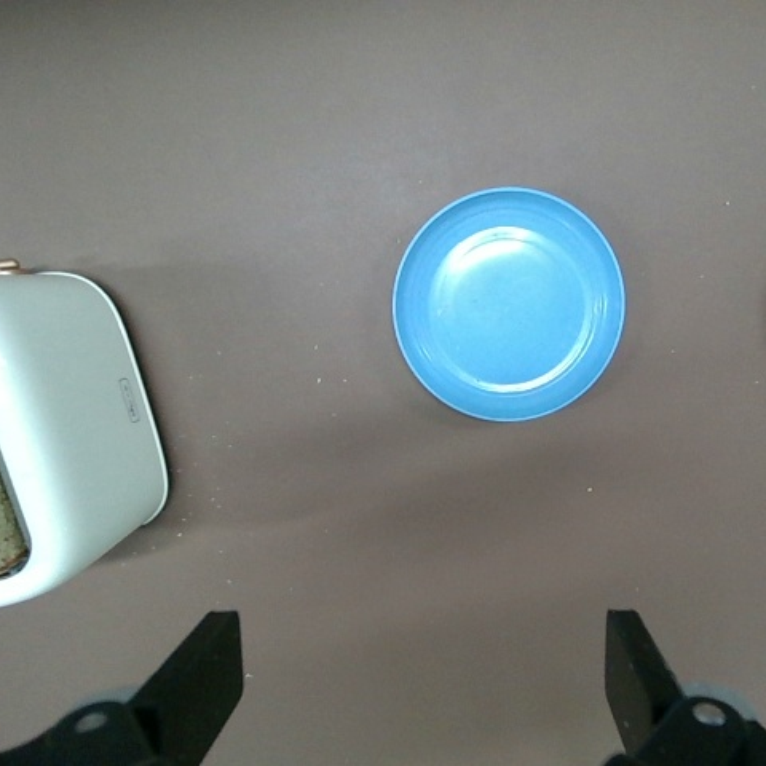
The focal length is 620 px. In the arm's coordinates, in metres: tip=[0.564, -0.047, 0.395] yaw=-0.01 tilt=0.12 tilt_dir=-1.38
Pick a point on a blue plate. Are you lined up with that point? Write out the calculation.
Blue plate: pixel (508, 299)
Going straight down, the gripper lands at: (442, 371)
Error right in the image ~ 0.058 m
Error up in the image ~ 0.062 m
Image right, in the arm's axes = (cos(yaw), sin(yaw)) = (cos(-0.01), sin(-0.01)) = (1.000, -0.010)
Image up, in the arm's axes = (-sin(yaw), cos(yaw)) = (0.010, 1.000)
Move = error right * image right + error up * image up = 0.058 * (1.000, -0.010) + 0.062 * (0.010, 1.000) = (0.059, 0.061) m
Goal = tip + move = (0.564, -0.047) + (0.059, 0.061) = (0.623, 0.014) m
Distance to move = sqrt(0.059**2 + 0.061**2) = 0.085 m
Lined up (within 0.02 m)? 0.085 >= 0.02, so no
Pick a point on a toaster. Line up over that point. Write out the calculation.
Toaster: pixel (39, 342)
Going straight down, the gripper lands at: (442, 371)
Error right in the image ~ -0.270 m
Error up in the image ~ 0.048 m
Image right, in the arm's axes = (cos(yaw), sin(yaw)) = (cos(-0.01), sin(-0.01)) = (1.000, -0.010)
Image up, in the arm's axes = (-sin(yaw), cos(yaw)) = (0.010, 1.000)
Move = error right * image right + error up * image up = -0.270 * (1.000, -0.010) + 0.048 * (0.010, 1.000) = (-0.270, 0.051) m
Goal = tip + move = (0.564, -0.047) + (-0.270, 0.051) = (0.294, 0.004) m
Distance to move = sqrt((-0.270)**2 + 0.051**2) = 0.275 m
Lined up already (within 0.02 m)? 0.275 >= 0.02, so no
